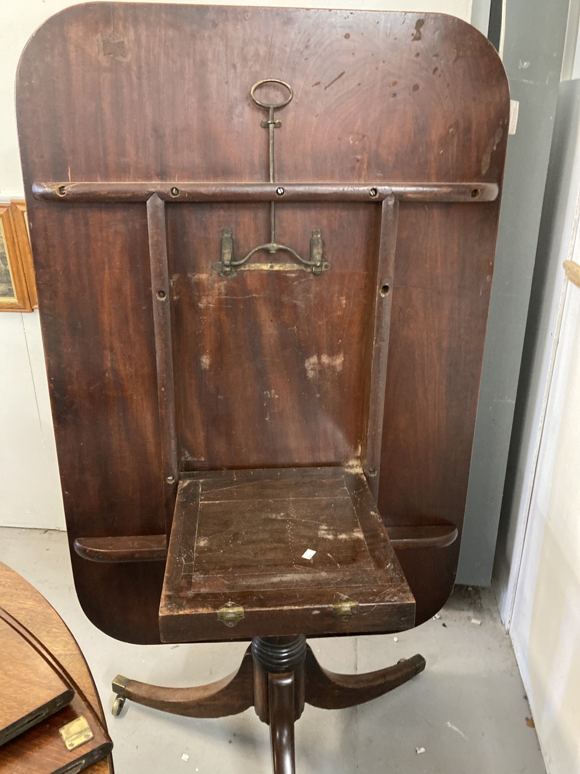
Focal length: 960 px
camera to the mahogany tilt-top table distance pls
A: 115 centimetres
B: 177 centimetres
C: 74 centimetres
B
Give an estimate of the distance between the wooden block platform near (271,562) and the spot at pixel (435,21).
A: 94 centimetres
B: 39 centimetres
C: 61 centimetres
A
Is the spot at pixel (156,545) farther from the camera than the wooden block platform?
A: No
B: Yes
B
